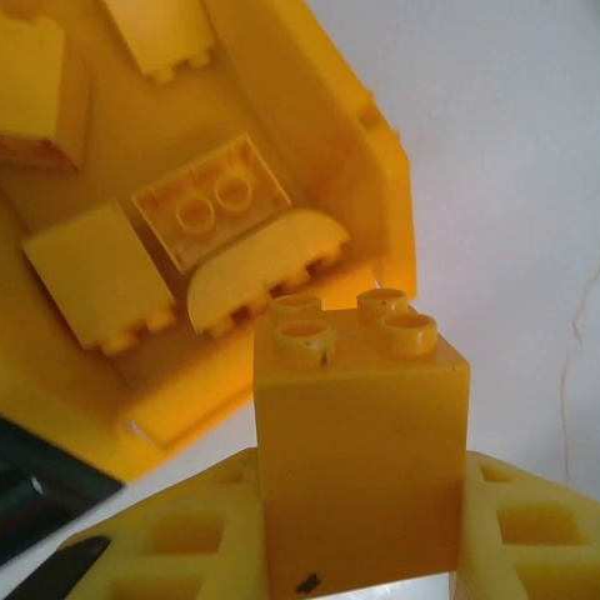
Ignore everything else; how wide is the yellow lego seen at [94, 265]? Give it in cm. 3.2cm
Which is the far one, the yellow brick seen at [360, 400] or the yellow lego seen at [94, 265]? The yellow lego
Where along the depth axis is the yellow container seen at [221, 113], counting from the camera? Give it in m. 0.201m
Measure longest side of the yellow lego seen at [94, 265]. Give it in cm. 4.6cm
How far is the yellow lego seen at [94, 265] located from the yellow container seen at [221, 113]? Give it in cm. 8.3cm
